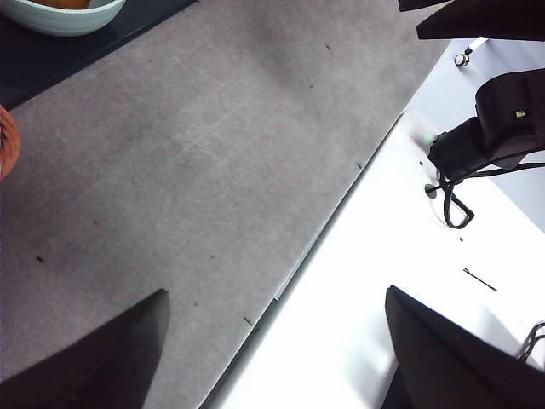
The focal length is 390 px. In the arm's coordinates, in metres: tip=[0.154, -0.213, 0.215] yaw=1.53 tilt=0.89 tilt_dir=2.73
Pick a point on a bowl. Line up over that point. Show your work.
Bowl: pixel (43, 19)
Spot straight below the gripper: (170, 353)
Gap right in the picture ~ -0.127 m
Gap up in the picture ~ 0.212 m
Picture right, in the arm's axes = (cos(yaw), sin(yaw)) = (cos(1.53), sin(1.53)) = (0.041, 0.999)
Picture up, in the arm's axes = (-sin(yaw), cos(yaw)) = (-0.999, 0.041)
Move = gap right * picture right + gap up * picture up = -0.127 * (0.041, 0.999) + 0.212 * (-0.999, 0.041) = (-0.217, -0.118) m
Target = tip + move = (0.154, -0.213) + (-0.217, -0.118) = (-0.063, -0.331) m
Length of the move = sqrt((-0.217)**2 + (-0.118)**2) = 0.247 m
Lined up before the move (within 0.02 m)? 0.247 >= 0.02, so no
